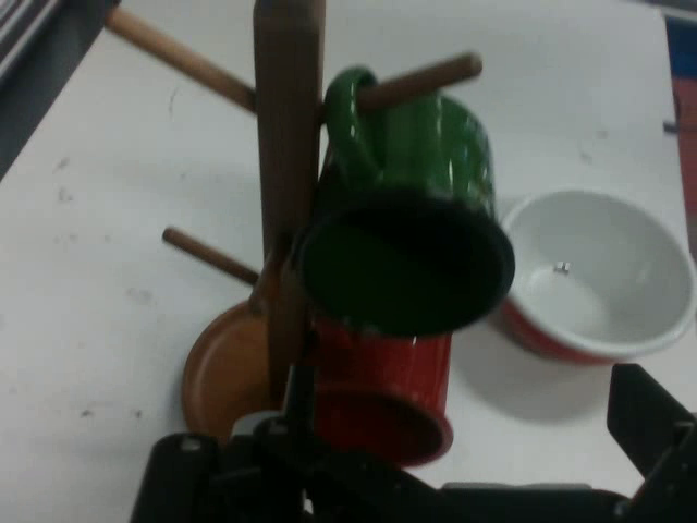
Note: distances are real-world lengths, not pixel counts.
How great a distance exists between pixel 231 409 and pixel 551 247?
0.291 m

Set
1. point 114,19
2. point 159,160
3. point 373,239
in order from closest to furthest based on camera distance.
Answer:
1. point 114,19
2. point 373,239
3. point 159,160

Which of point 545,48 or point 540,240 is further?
point 545,48

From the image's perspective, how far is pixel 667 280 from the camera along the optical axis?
0.499 metres

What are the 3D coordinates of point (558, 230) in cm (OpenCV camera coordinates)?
(17.1, -2.5, 54.2)

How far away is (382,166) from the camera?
0.828ft

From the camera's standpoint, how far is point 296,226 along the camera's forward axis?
29.5 cm

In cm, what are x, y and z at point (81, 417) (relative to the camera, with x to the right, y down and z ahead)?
(-18.5, 10.9, 46.0)

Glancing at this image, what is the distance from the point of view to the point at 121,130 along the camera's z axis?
0.615 m

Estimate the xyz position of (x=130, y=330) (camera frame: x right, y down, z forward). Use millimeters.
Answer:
(-166, 53, 500)

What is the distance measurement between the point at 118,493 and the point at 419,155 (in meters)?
0.316

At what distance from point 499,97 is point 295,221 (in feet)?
1.493

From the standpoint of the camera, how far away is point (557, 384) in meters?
0.502

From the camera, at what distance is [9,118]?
73.4 cm

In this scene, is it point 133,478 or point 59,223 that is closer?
point 133,478

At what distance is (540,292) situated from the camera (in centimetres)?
54.9

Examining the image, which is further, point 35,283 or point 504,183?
point 504,183

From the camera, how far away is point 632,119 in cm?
68.0

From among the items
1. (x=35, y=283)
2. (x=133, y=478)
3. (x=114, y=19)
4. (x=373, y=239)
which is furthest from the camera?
(x=35, y=283)

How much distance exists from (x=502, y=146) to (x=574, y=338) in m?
0.259

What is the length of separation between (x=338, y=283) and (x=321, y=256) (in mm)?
16

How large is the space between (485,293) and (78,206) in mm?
409

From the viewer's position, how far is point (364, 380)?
1.131 feet
